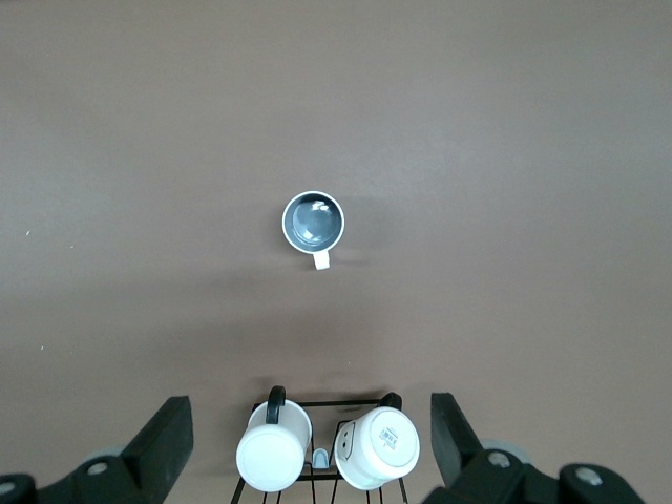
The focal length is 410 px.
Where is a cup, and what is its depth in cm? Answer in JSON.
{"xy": [276, 438], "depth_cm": 51.3}
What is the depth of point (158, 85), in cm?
61.0
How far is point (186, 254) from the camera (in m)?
0.637
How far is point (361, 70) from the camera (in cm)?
60.8
